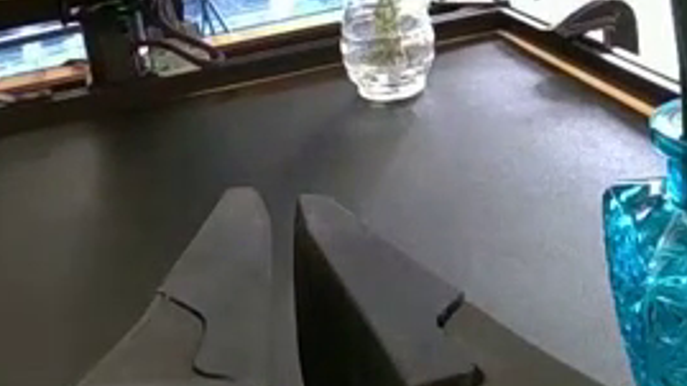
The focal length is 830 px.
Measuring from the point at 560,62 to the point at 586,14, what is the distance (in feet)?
0.15

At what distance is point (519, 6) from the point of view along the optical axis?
2.668ft

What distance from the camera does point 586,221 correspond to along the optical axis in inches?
19.08

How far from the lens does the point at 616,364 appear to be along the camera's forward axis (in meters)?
0.38

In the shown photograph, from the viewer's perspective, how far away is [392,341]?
7.2cm

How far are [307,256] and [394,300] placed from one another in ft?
0.06

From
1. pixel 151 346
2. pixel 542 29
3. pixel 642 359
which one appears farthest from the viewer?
pixel 542 29

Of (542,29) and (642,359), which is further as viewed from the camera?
(542,29)

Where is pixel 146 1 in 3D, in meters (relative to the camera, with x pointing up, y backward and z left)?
(0.174, -0.732, 0.180)

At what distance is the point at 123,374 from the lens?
2.51 inches

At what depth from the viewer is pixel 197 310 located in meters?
0.07

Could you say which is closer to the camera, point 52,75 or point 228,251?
point 228,251

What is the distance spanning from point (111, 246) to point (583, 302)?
268mm

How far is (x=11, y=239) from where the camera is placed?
0.53 m

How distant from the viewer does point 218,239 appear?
8.9 cm

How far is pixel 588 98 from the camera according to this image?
636 millimetres

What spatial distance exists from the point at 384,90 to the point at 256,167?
14.2cm

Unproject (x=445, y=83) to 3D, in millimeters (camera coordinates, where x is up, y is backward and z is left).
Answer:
(92, -701, -82)

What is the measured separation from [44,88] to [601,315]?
556 mm

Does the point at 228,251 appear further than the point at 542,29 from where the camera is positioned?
No

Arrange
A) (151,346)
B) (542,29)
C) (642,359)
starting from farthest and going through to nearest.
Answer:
(542,29) → (642,359) → (151,346)

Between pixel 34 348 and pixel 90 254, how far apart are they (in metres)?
0.09

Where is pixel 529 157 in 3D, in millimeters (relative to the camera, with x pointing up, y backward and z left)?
(25, -563, -118)
